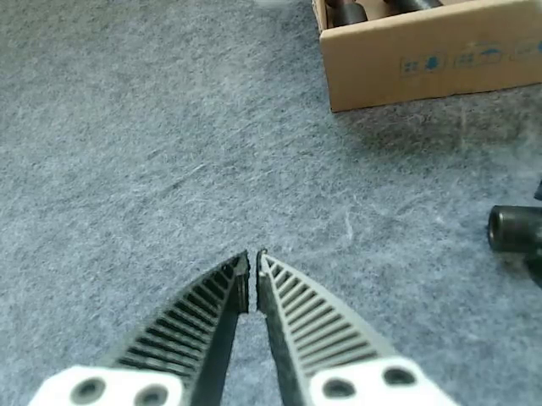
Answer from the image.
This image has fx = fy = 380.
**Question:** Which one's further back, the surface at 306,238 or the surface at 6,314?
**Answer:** The surface at 6,314

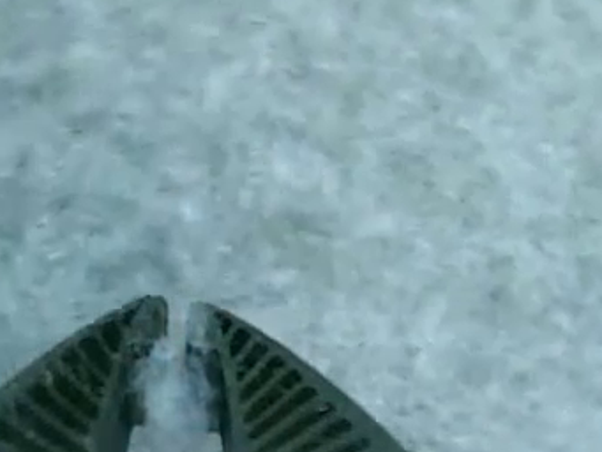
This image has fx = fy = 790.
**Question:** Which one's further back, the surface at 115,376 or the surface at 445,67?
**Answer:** The surface at 445,67

